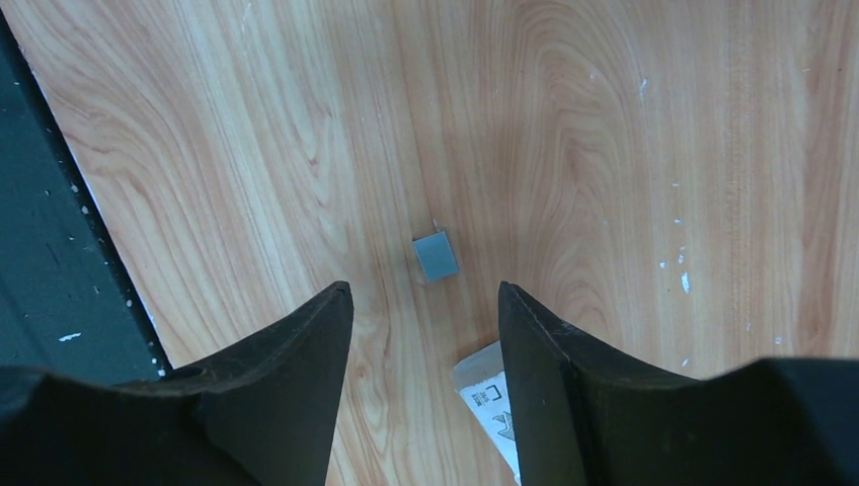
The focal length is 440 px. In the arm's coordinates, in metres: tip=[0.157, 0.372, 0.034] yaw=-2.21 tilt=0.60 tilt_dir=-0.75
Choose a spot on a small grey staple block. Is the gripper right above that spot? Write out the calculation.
Small grey staple block: pixel (434, 250)
Spot straight below the gripper: (406, 273)
Gap right in the picture ≈ 0.011 m
Gap up in the picture ≈ 0.011 m
Picture right, in the arm's axes = (cos(yaw), sin(yaw)) = (cos(-2.21), sin(-2.21)) = (-0.597, -0.803)
Picture up, in the arm's axes = (-sin(yaw), cos(yaw)) = (0.803, -0.597)
Move = gap right * picture right + gap up * picture up = 0.011 * (-0.597, -0.803) + 0.011 * (0.803, -0.597) = (0.002, -0.015) m
Target = tip + move = (0.157, 0.372) + (0.002, -0.015) = (0.159, 0.357) m
Length of the move = sqrt(0.002^2 + (-0.015)^2) = 0.015 m
Lined up (within 0.02 m)? 0.015 < 0.02, so yes
